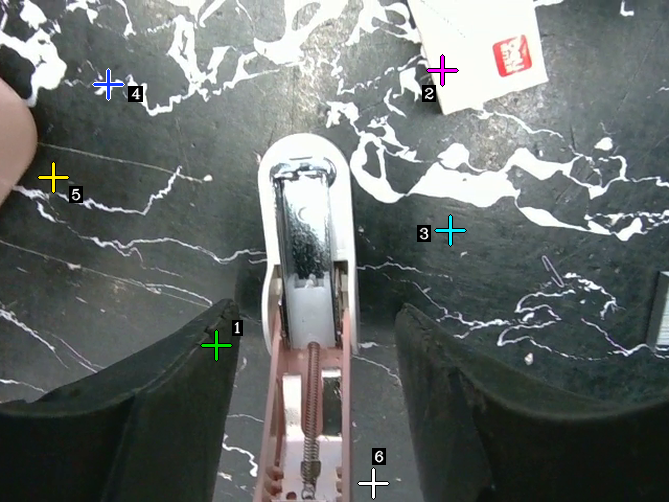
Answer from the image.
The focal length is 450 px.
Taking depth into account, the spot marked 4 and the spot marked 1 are 88 millimeters apart.
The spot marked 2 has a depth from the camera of 112 millimeters.
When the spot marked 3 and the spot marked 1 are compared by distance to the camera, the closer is the spot marked 1.
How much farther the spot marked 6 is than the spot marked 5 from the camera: 27 millimeters.
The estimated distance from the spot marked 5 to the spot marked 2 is 125 millimeters.
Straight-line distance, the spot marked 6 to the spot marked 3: 103 millimeters.
